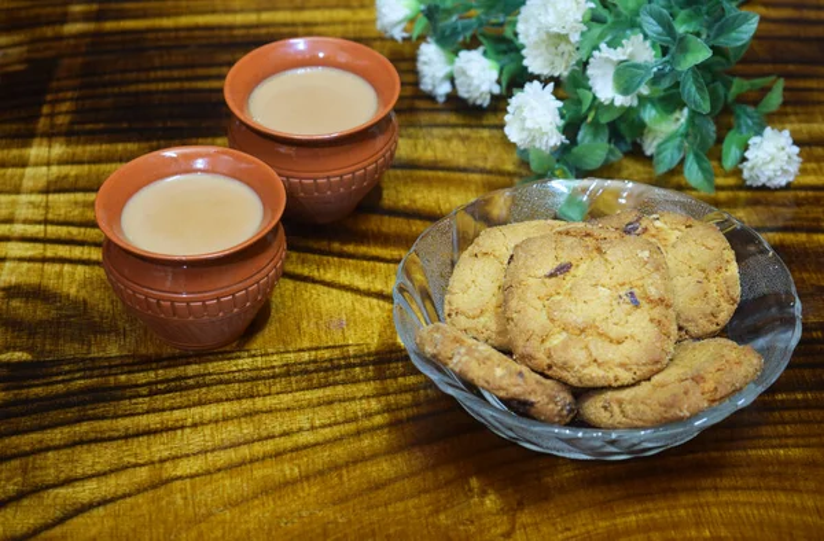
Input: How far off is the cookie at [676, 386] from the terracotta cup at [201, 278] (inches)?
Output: approx. 7.1 in
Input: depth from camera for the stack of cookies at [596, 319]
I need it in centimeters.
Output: approx. 54.2 cm
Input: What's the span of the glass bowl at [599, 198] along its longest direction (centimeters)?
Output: approx. 16.1 cm
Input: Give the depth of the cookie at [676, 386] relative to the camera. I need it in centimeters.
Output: approx. 52.4 cm
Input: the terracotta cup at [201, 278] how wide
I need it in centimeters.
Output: approx. 7.8 cm
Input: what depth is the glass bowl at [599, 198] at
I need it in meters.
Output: approx. 0.629 m
